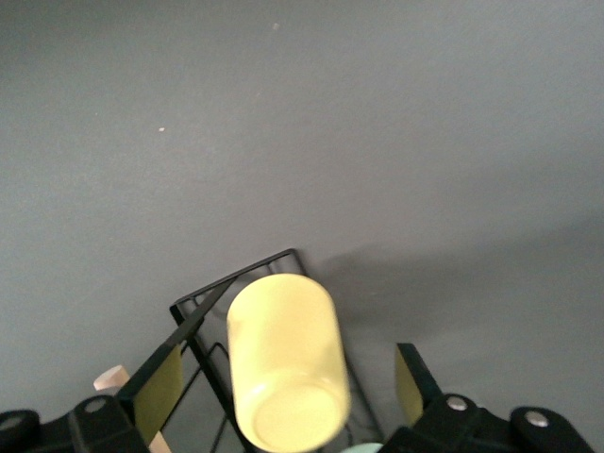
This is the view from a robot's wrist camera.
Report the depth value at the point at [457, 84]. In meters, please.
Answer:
Maybe 0.291 meters.
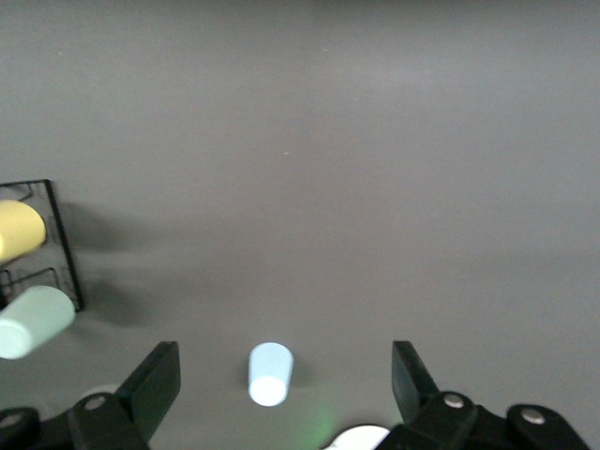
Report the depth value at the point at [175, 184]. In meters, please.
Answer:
Maybe 0.566 meters.
